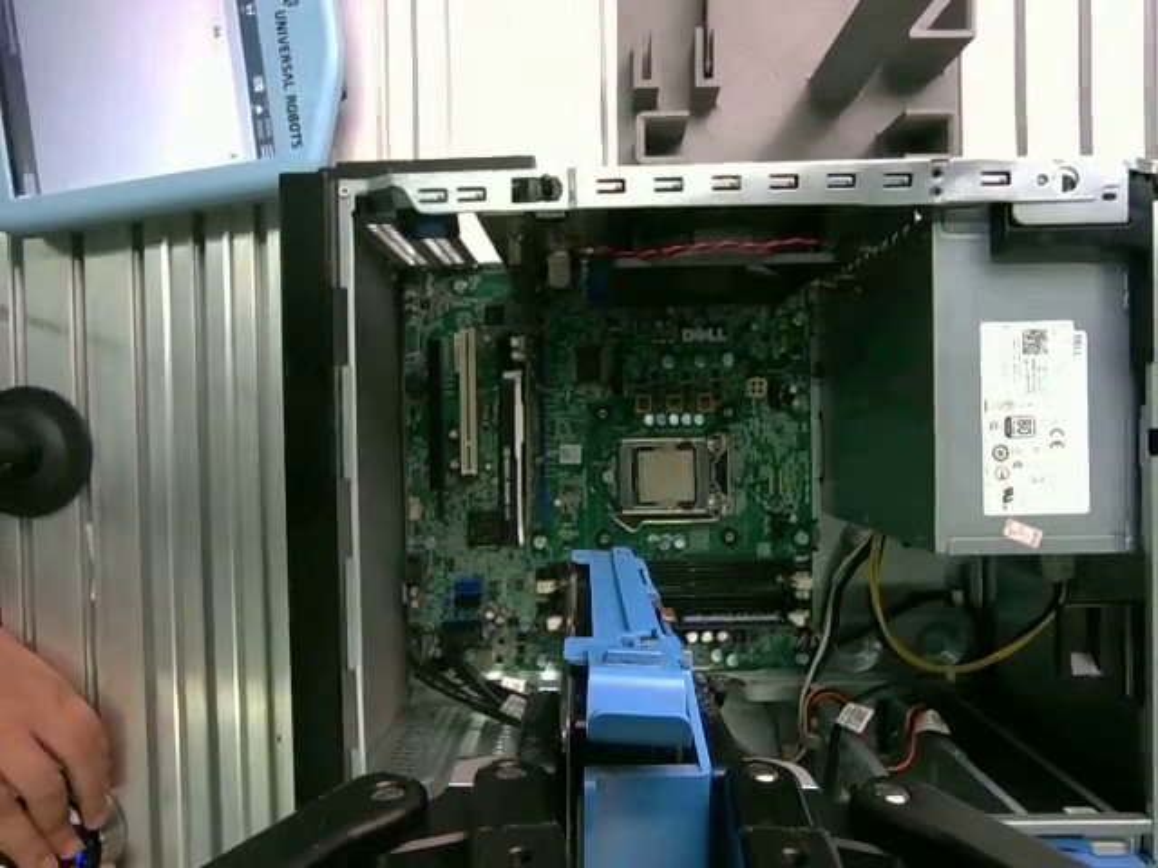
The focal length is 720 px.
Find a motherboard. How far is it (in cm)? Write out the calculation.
Pixel: (576, 420)
Endpoints: (405, 471), (810, 469)
Apparent span = sqrt((810 - 405)**2 + (471 - 469)**2) = 405 px
Physical span ~ 24.4 cm
Depth = focal length * physical span / apparent span = 720 * 24.4 / 405 = 43.4 cm
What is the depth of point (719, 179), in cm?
27.2
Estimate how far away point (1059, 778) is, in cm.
32.7
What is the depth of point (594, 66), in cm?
44.1
